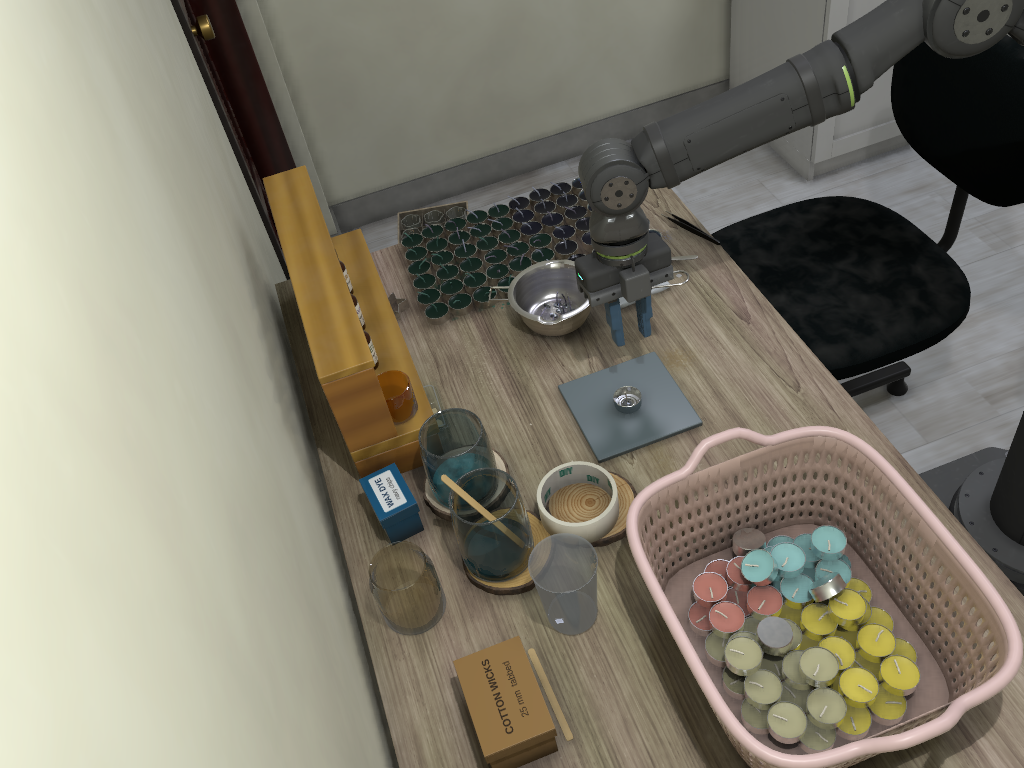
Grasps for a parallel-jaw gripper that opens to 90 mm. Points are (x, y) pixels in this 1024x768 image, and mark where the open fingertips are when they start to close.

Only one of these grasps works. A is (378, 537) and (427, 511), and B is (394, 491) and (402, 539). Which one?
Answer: A

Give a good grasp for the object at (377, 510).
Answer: [[366, 517], [418, 492]]

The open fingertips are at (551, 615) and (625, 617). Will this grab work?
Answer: No

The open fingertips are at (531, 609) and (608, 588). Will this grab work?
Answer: Yes

